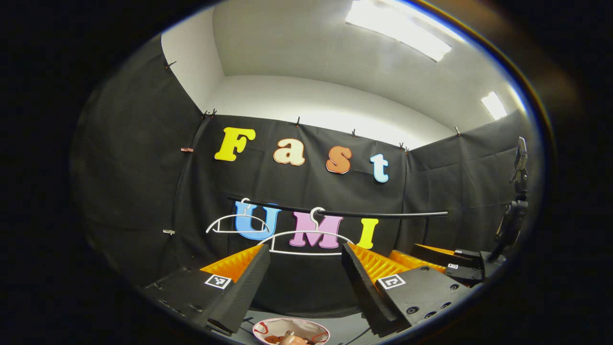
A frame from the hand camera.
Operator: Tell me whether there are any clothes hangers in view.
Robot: Yes, there are white clothes hangers in view.
Operator: Do you think the spot at (240, 238) or the dark rail located at (383, 215) is closer to the camera?
Robot: the dark rail located at (383, 215)
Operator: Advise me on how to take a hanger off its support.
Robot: Grip the hanger securely near its hook, lift it until the hook clears the rod, then move it away without bumping the other hanger.
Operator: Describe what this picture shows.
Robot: A fisheye view from a gripper shows hangers on a thin rod in front of black cloth decorated with colorful letters, with a pale rounded object at the bottom.
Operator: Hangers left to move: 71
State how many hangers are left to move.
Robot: There are 71 hangers left to move.
